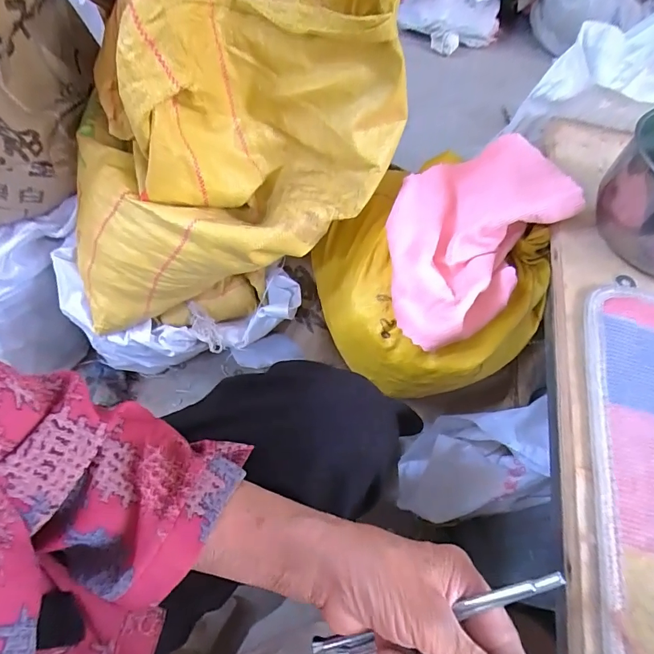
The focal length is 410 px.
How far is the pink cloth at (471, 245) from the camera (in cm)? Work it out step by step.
Edges: (537, 148), (398, 327)
Actual size: about 25.3 cm
Apparent size = sqrt((537 - 398)^2 + (327 - 148)^2) = 227 px
Distance from the camera = focal length * actual size / apparent size = 410 * 25.3 / 227 = 45.7 cm
